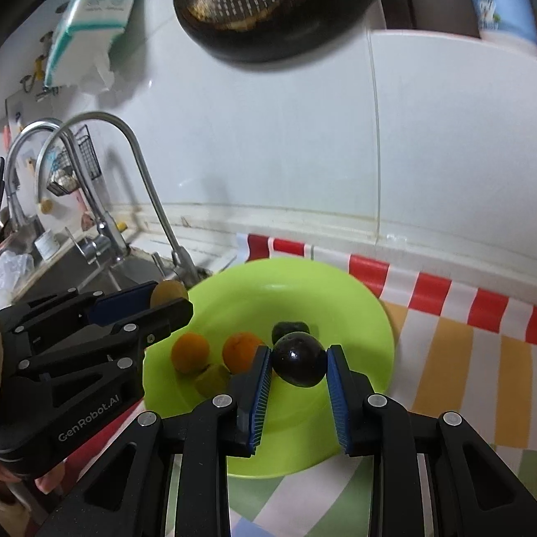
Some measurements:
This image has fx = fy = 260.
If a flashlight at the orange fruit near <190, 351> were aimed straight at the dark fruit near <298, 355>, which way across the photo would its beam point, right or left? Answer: right
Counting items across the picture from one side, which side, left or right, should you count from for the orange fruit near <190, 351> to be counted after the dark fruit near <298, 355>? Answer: right
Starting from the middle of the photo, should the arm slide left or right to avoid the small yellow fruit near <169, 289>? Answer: right
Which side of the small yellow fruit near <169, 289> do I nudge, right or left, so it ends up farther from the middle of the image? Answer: right
